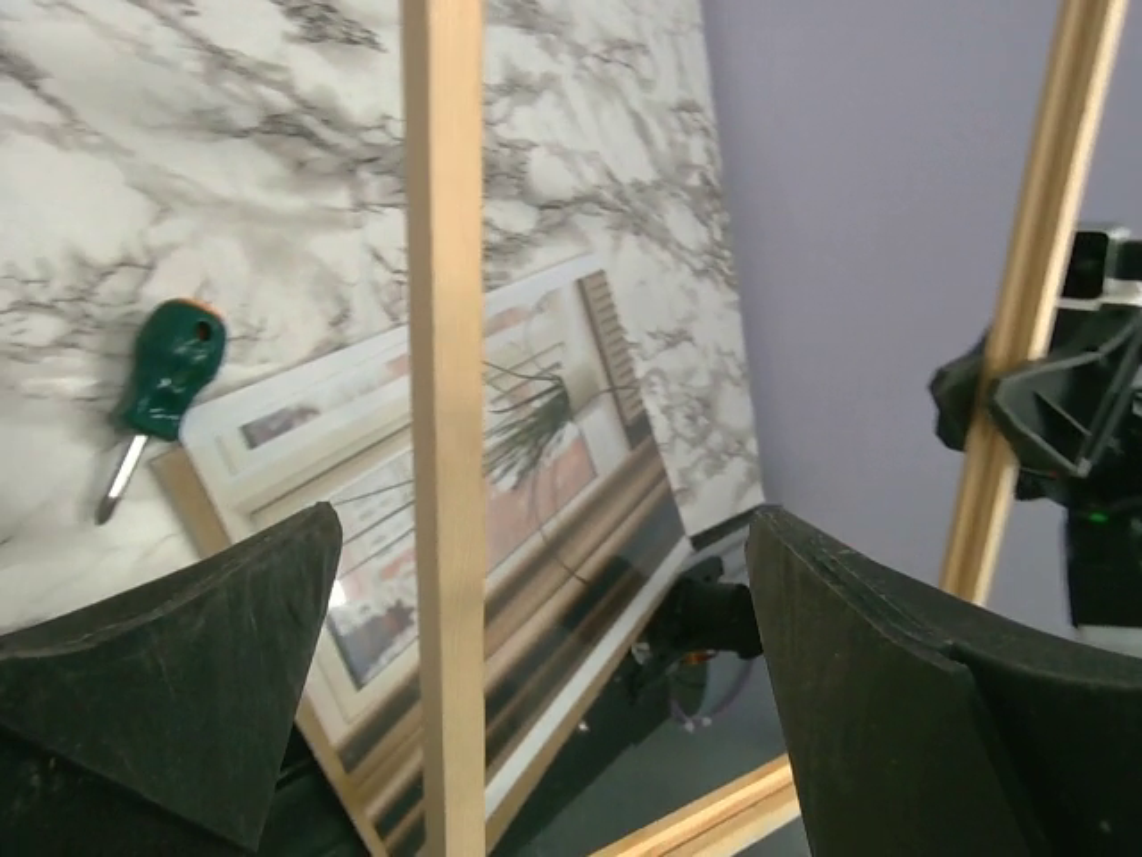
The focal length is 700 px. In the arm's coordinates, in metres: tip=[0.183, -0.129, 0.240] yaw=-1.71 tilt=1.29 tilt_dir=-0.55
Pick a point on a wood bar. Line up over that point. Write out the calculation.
Wood bar: at (441, 43)
Spot straight below the gripper: (104, 549)
Gap right in the picture: about -0.015 m (as if seen from straight overhead; perspective puts the point's pixel right of the landing spot)
Gap up in the picture: about 0.121 m
Picture right, in the arm's axes = (cos(yaw), sin(yaw)) = (cos(-1.71), sin(-1.71)) = (-0.139, -0.990)
Picture up, in the arm's axes = (-sin(yaw), cos(yaw)) = (0.990, -0.139)
Move = gap right * picture right + gap up * picture up = -0.015 * (-0.139, -0.990) + 0.121 * (0.990, -0.139) = (0.122, -0.002) m
Target = tip + move = (0.183, -0.129) + (0.122, -0.002) = (0.305, -0.131) m
Distance to move = sqrt(0.122^2 + (-0.002)^2) = 0.122 m
Lined up before moving (within 0.02 m)? 0.122 >= 0.02, so no
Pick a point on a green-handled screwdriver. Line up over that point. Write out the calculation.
Green-handled screwdriver: at (181, 343)
Spot straight below the gripper: (104, 549)
Gap right in the picture: about 0.006 m
Gap up in the picture: about 0.084 m
Picture right, in the arm's axes = (cos(yaw), sin(yaw)) = (cos(-1.71), sin(-1.71)) = (-0.139, -0.990)
Picture up, in the arm's axes = (-sin(yaw), cos(yaw)) = (0.990, -0.139)
Move = gap right * picture right + gap up * picture up = 0.006 * (-0.139, -0.990) + 0.084 * (0.990, -0.139) = (0.082, -0.018) m
Target = tip + move = (0.183, -0.129) + (0.082, -0.018) = (0.265, -0.147) m
Distance to move = sqrt(0.082^2 + (-0.018)^2) = 0.084 m
Lined up before moving (within 0.02 m)? 0.084 >= 0.02, so no
